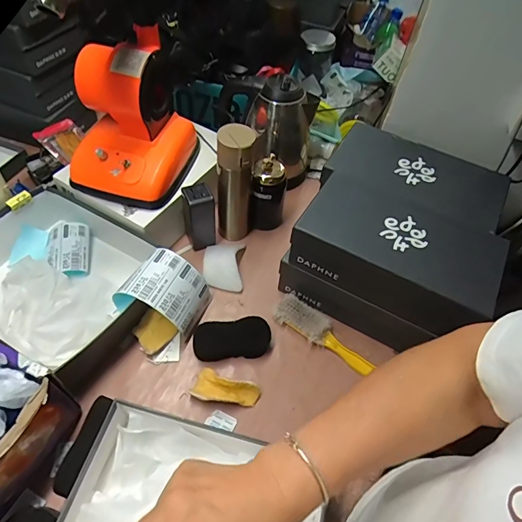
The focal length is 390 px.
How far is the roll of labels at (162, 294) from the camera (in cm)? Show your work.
Opposite edges: (133, 272), (202, 314)
True span ≈ 13.7 cm
Span in the image = √((202 - 133)² + (314 - 272)²) = 81 px
Depth = focal length × true span / span in the image = 390 × 13.7 / 81 = 66.0 cm
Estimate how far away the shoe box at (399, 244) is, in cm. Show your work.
Opposite edges: (298, 218), (497, 297)
True span ≈ 34.4 cm
Span in the image = √((497 - 298)² + (297 - 218)²) = 214 px
Depth = focal length × true span / span in the image = 390 × 34.4 / 214 = 62.7 cm
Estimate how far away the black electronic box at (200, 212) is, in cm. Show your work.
Opposite edges: (196, 183), (203, 249)
True span ≈ 12.6 cm
Span in the image = √((203 - 196)² + (249 - 183)²) = 66 px
Depth = focal length × true span / span in the image = 390 × 12.6 / 66 = 74.5 cm
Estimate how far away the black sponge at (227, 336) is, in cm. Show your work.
Opposite edges: (192, 342), (271, 335)
True span ≈ 13.4 cm
Span in the image = √((271 - 192)² + (342 - 335)²) = 79 px
Depth = focal length × true span / span in the image = 390 × 13.4 / 79 = 66.2 cm
